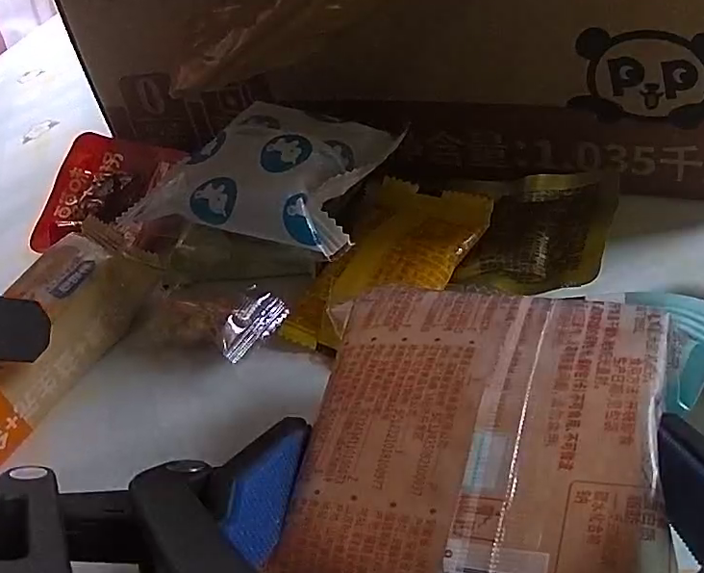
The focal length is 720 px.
> How much distance lies between the brown cake packet seen at 491,439 and the point at 241,118, point to point (cm)? A rough figure will do. Just the number.
16
> What's the 3D distance the point at 171,491 to the point at 405,7 (cm)? A rough figure will do. Just the number.
18
> Roughly how far is the point at 473,66 from the point at 626,392 in the actual scene (cm)? A rough figure will do. Just the number.
14
